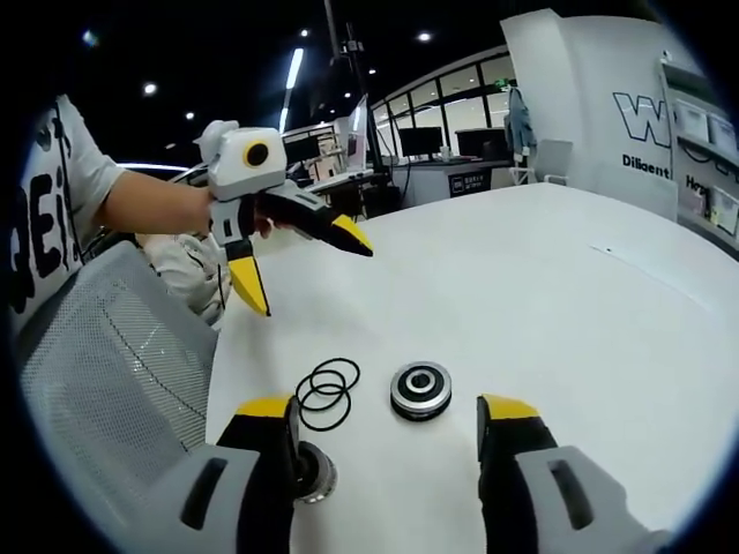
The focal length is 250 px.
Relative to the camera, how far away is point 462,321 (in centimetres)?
22.5

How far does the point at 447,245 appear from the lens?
387mm

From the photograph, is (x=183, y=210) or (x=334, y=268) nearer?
(x=183, y=210)

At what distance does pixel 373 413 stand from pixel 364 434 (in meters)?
0.018

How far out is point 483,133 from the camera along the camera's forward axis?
7.567ft

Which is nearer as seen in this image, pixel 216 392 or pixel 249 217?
pixel 216 392

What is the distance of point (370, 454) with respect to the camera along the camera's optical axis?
0.130 meters

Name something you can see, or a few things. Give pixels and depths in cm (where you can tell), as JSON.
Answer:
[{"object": "wheel", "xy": [420, 389], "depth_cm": 14.7}, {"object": "rings", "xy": [328, 394]}, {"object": "mesh chair", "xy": [103, 381]}]

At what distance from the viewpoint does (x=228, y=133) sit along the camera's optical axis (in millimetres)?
167

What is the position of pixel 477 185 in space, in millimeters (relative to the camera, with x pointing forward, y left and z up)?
(1979, -882, 895)

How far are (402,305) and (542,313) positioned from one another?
0.151 metres

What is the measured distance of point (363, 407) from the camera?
164 millimetres

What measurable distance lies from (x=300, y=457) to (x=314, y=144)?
3467 mm

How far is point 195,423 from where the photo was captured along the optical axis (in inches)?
5.97

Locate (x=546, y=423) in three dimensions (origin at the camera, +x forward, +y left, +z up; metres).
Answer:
(0.115, -0.111, -0.093)

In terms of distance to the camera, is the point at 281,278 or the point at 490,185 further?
the point at 490,185

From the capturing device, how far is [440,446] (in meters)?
0.126

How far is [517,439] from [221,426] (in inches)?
8.61
